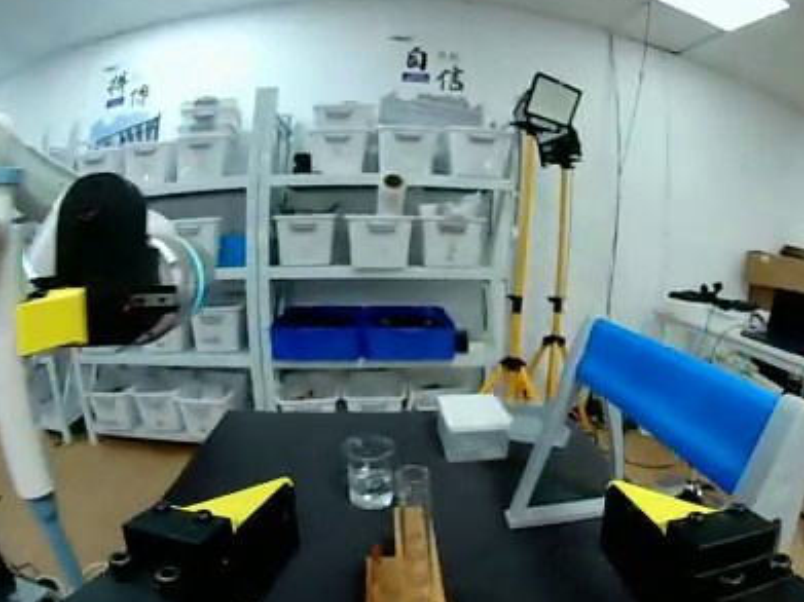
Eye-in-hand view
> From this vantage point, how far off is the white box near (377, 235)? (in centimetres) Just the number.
178.9
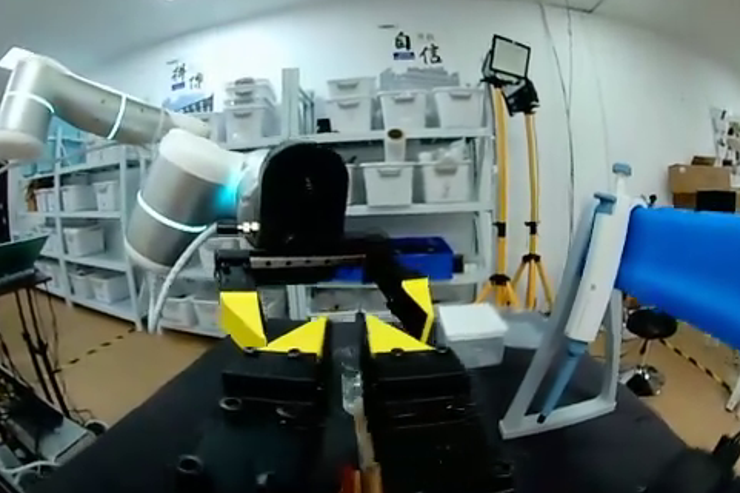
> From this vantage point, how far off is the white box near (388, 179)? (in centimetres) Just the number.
171.5
